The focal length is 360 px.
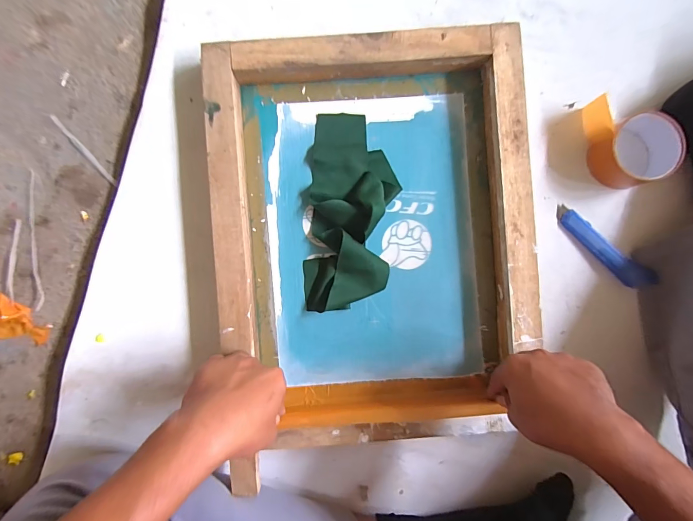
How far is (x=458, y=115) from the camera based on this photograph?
46.3cm

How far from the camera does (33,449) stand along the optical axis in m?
0.464

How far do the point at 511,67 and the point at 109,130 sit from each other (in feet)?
1.663

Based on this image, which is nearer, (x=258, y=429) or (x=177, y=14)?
(x=258, y=429)

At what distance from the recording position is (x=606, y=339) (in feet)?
1.554

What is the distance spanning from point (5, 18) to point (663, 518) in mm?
848

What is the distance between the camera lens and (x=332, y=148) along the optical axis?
0.455 m

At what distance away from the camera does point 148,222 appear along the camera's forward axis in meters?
0.467

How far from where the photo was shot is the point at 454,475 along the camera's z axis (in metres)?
0.465

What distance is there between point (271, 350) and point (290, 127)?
285 mm

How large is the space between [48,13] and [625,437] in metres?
0.776

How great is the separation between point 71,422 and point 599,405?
1.882ft

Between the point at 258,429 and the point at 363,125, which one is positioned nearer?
the point at 258,429

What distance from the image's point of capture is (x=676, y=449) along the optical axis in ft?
1.437

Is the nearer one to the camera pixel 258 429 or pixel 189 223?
pixel 258 429

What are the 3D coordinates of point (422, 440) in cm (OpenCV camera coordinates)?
(9.9, 23.2, 47.1)

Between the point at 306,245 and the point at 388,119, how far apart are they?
0.625ft

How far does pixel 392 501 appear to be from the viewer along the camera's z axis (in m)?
0.465

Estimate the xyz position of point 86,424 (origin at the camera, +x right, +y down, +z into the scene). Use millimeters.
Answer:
(-321, 202, 449)

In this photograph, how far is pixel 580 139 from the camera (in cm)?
47.3

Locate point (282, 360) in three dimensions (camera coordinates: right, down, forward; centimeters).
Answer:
(-8.1, 12.6, 46.0)
